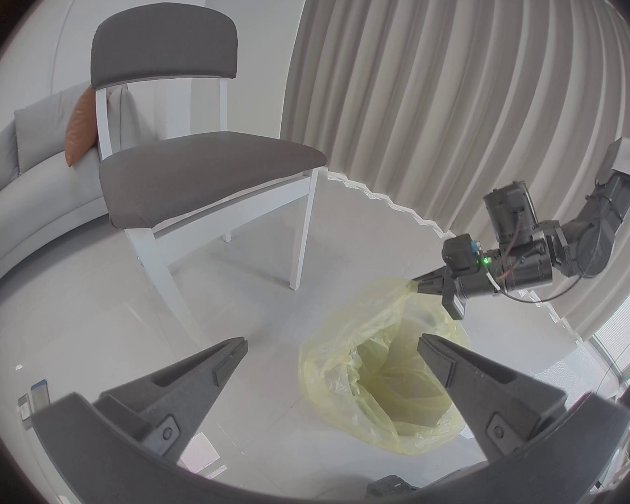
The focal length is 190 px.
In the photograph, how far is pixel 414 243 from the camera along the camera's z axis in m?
1.01

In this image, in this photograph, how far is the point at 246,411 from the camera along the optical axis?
0.35 metres

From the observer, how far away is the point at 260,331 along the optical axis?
0.51 metres

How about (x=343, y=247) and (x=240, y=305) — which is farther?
(x=343, y=247)

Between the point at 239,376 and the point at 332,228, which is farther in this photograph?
the point at 332,228

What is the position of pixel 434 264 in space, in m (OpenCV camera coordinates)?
(0.640, 0.068, 0.891)

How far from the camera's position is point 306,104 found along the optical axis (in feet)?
4.93

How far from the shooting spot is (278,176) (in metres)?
0.27

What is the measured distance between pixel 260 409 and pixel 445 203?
1480mm

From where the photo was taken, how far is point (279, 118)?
1718 millimetres

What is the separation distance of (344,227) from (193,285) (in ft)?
2.48

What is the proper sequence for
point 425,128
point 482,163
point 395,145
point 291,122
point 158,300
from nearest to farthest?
point 158,300, point 482,163, point 425,128, point 395,145, point 291,122

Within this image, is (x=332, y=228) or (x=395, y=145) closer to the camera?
(x=332, y=228)

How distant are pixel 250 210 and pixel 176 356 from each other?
1.488ft

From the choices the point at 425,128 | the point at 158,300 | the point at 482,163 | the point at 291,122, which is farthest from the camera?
the point at 291,122

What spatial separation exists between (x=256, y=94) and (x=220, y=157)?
1.79 meters

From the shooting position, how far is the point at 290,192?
0.35 m

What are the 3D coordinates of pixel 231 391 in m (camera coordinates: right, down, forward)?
(-0.207, 0.339, 0.375)

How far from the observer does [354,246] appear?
88.7cm

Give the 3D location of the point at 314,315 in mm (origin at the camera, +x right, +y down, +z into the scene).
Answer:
(-3, 201, 581)

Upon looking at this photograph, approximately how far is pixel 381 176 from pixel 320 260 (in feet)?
3.15

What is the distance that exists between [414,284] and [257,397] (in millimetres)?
435

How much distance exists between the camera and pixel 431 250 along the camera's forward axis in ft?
3.22
